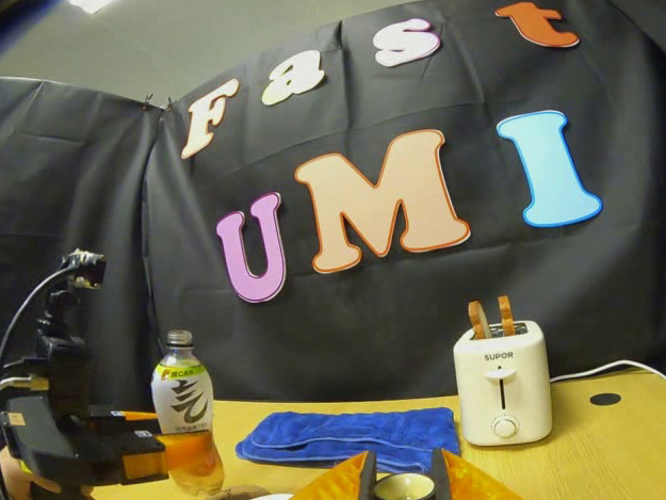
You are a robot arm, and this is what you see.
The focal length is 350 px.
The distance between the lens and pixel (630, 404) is 0.317 metres.
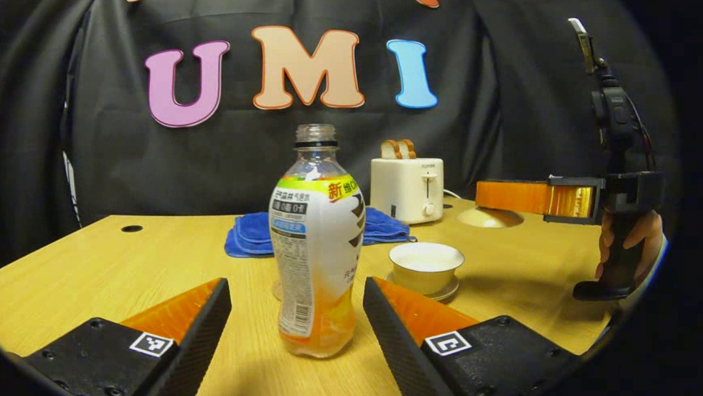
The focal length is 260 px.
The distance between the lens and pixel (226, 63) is 0.591 metres.
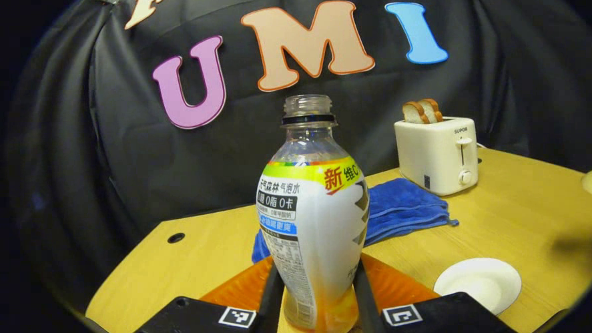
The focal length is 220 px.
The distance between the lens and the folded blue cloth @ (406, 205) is 0.316 metres.
